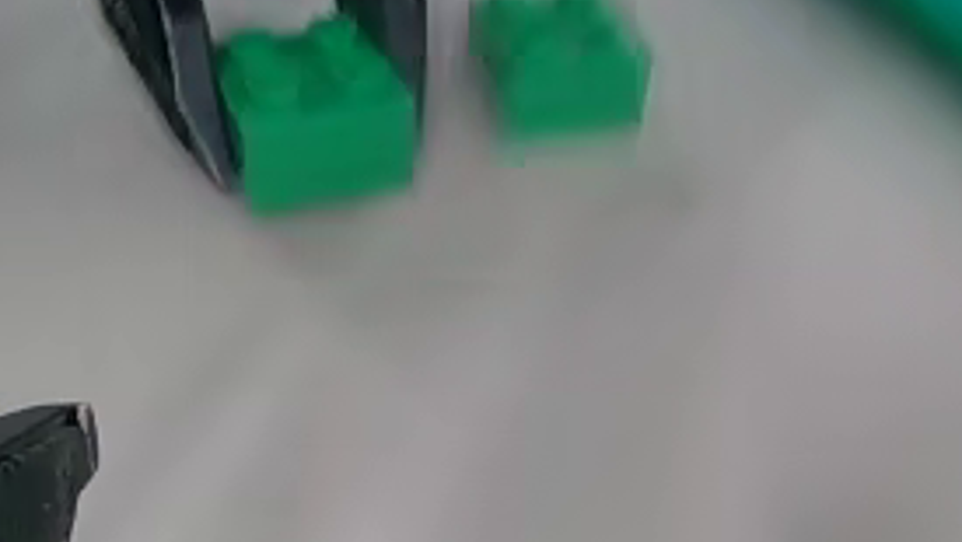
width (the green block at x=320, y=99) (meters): 0.032
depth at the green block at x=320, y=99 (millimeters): 252
